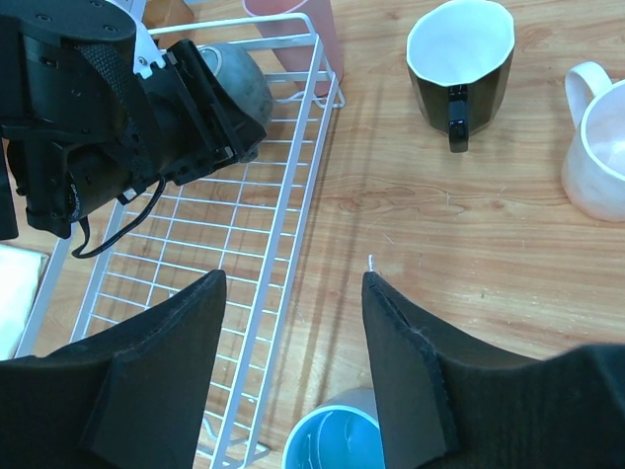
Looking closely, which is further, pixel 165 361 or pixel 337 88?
pixel 337 88

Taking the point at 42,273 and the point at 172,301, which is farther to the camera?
the point at 42,273

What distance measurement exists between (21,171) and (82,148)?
3.4cm

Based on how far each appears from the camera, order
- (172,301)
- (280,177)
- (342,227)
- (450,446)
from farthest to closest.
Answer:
(280,177) → (342,227) → (172,301) → (450,446)

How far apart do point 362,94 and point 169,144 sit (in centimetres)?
26.8

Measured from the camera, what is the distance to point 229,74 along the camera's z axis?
1.216 ft

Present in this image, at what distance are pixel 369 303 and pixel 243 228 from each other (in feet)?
1.137

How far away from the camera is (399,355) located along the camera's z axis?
9.2cm

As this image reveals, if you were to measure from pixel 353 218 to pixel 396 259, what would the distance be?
2.55 inches

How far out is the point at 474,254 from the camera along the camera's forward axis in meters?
0.364

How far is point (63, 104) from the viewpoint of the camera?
0.191 metres

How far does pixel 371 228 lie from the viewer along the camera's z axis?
40.8 centimetres

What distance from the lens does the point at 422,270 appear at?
1.237 feet

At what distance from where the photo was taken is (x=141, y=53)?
0.272 m

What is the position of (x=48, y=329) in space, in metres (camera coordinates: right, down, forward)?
(-0.372, 0.134, 0.534)

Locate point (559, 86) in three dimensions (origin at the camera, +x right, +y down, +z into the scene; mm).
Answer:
(246, -148, 380)

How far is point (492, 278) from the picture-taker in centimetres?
35.2

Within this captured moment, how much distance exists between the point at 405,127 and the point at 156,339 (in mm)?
398

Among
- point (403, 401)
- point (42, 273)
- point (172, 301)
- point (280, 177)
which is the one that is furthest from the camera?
point (42, 273)

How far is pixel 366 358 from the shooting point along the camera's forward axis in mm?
371

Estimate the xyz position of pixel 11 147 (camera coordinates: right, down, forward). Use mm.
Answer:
(-161, -46, 201)

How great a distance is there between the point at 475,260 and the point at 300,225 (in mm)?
169
